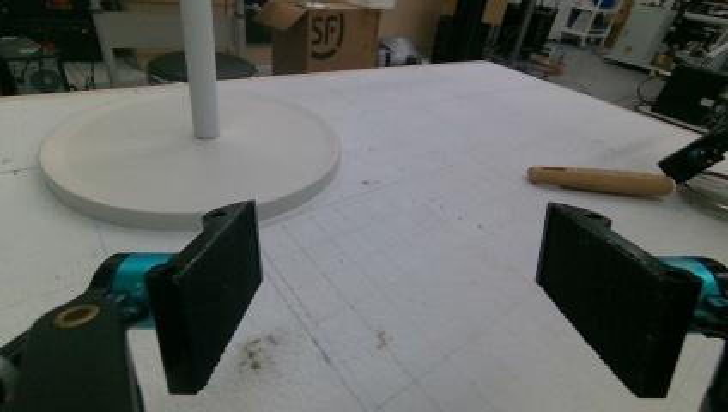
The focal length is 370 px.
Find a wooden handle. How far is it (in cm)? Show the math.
Location: (620, 182)
Edge pixels: (527, 173), (674, 187)
Apparent size = √((674 - 527)² + (187 - 173)²) = 148 px
True size ≈ 12.7 cm
Distance from the camera = focal length × true size / apparent size = 370 × 12.7 / 148 = 31.8 cm
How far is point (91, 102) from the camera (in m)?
0.34
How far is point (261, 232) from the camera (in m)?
0.22
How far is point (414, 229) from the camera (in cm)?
24.7
